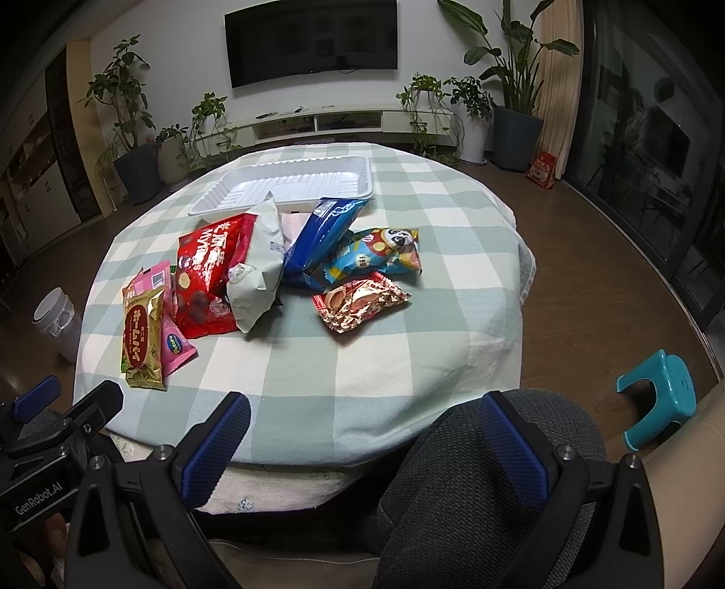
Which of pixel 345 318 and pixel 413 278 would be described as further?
pixel 413 278

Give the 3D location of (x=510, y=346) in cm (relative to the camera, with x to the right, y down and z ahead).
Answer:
(13.7, 3.1, 23.1)

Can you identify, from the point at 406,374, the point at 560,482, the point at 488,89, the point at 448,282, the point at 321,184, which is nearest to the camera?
the point at 560,482

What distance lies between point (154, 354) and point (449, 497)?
0.22m

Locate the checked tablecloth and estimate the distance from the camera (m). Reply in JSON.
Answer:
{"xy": [408, 317], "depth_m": 0.230}

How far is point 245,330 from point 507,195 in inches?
72.92

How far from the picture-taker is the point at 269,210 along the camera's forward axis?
26.5 cm

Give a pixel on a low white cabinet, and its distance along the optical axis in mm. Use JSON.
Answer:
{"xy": [326, 120], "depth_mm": 1770}

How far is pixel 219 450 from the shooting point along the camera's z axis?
78mm

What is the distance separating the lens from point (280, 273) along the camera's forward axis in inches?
8.78

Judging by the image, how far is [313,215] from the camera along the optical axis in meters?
0.24

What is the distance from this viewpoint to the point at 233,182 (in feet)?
1.48

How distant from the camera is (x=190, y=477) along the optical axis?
0.06m

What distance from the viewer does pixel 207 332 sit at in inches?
8.60

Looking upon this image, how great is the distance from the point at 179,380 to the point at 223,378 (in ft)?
0.14

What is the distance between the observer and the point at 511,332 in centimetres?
23.2

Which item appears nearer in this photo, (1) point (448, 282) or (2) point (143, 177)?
(1) point (448, 282)

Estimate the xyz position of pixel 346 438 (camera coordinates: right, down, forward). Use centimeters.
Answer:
(-1.1, 7.9, 16.3)

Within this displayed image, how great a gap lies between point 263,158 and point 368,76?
1854mm
